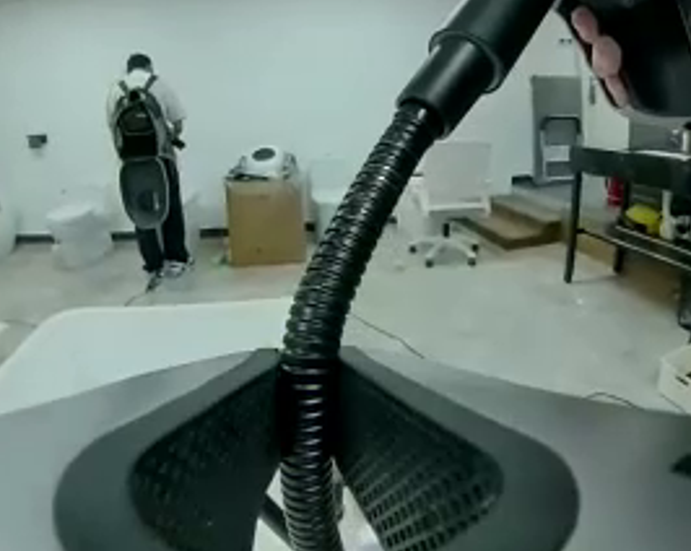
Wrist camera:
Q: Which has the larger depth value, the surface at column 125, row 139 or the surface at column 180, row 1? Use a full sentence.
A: Of the surface at column 125, row 139 and the surface at column 180, row 1, the one sitting further away is the surface at column 180, row 1.
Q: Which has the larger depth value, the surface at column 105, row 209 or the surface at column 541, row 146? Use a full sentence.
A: Of the surface at column 105, row 209 and the surface at column 541, row 146, the one sitting further away is the surface at column 541, row 146.
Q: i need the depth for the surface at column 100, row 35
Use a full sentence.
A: The z-distance from the camera to the surface at column 100, row 35 is 2.59m.
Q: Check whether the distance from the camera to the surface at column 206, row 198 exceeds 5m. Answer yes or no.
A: No
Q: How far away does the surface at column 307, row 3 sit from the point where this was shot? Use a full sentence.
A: The depth at the surface at column 307, row 3 is 2.85m.
